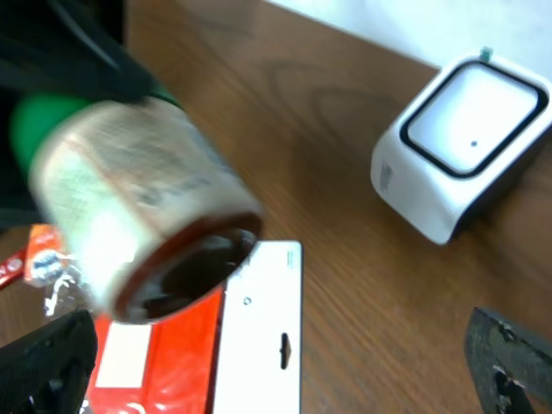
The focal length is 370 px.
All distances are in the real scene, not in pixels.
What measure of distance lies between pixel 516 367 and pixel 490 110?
0.238 m

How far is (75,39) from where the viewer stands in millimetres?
134

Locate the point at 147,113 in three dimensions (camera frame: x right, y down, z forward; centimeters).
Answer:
(-4.5, -3.3, 13.0)

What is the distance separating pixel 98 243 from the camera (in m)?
0.113

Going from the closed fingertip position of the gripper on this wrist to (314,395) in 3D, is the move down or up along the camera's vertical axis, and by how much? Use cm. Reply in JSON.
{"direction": "down", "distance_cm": 10.6}

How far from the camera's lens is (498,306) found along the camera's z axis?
0.895 feet

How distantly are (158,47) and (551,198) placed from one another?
0.560 metres

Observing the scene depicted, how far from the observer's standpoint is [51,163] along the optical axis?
0.124 metres

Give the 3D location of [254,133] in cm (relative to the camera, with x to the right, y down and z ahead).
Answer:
(-2.5, -8.5, 43.2)

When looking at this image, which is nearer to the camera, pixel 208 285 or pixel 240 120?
pixel 208 285

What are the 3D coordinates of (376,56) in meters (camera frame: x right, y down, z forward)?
(0.119, -0.177, 0.439)

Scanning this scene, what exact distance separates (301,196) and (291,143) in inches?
2.80

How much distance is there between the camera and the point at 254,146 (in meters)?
0.421

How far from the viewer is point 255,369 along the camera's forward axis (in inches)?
11.55

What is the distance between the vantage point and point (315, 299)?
12.39 inches

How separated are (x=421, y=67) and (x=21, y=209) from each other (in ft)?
1.309

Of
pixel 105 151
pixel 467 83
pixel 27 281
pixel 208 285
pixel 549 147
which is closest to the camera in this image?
pixel 105 151

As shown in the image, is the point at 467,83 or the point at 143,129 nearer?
the point at 143,129

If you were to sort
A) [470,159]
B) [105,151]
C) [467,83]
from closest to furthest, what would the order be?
[105,151] < [470,159] < [467,83]

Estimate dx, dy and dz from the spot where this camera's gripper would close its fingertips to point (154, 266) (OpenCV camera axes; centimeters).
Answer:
(-3.5, -1.7, 1.6)

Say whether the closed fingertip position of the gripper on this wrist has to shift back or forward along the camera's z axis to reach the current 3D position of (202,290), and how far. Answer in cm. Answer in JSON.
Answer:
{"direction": "forward", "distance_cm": 4.8}

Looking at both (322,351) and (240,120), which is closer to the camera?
(322,351)

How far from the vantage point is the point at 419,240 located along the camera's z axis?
0.314m

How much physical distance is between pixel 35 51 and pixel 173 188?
0.213ft

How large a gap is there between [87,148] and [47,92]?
0.98 inches

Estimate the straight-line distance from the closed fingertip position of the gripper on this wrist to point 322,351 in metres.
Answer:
0.216

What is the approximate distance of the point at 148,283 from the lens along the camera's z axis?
0.114 metres
